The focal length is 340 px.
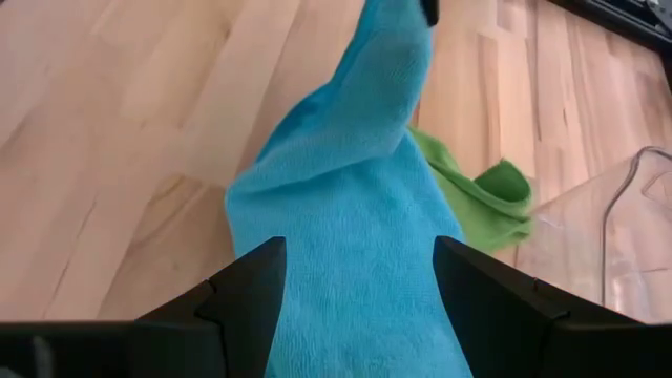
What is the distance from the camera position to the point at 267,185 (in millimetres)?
197

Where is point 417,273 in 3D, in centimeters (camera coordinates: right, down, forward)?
(5.0, 4.9, 20.1)

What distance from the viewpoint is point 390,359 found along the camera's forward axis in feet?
0.595

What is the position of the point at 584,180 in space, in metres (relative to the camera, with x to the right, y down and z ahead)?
(0.267, -0.012, 0.356)

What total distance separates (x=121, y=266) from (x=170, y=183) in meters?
0.060

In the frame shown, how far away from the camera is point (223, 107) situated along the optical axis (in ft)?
0.863

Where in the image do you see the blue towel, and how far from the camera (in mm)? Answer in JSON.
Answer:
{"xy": [347, 210], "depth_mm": 205}

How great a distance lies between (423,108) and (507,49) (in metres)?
0.170

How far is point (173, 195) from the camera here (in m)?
0.228

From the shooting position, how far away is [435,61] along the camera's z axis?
0.355 m

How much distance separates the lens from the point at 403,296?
0.193m

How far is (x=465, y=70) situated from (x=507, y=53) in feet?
0.264

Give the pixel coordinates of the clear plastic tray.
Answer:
[630, 210]

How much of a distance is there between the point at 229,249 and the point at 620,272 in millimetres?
359

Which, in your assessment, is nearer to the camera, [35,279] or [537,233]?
[35,279]

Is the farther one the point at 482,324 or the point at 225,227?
the point at 225,227

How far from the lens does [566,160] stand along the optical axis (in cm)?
36.0

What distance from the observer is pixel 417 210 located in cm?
21.5
